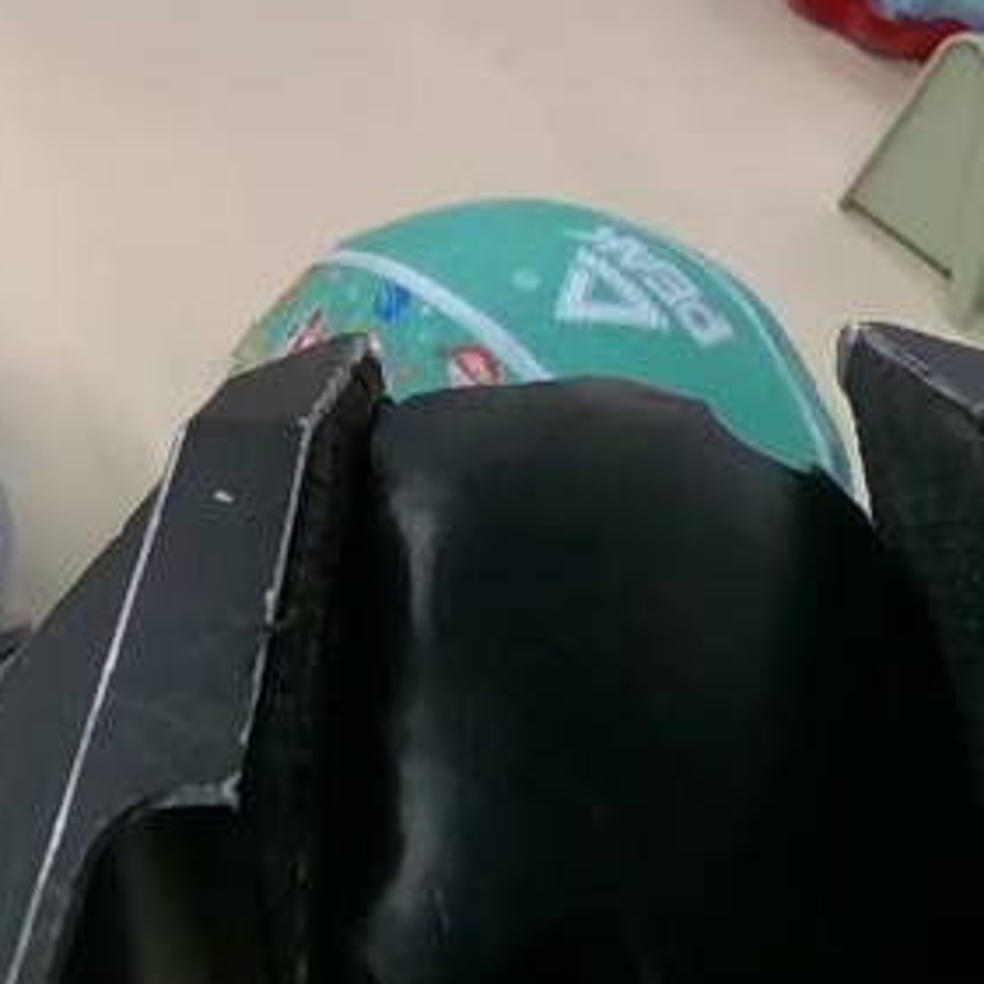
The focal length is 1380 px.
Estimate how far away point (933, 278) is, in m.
0.61
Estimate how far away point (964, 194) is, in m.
0.57
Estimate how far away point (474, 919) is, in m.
0.06
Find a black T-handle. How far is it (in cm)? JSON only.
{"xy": [621, 772], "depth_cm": 6.9}
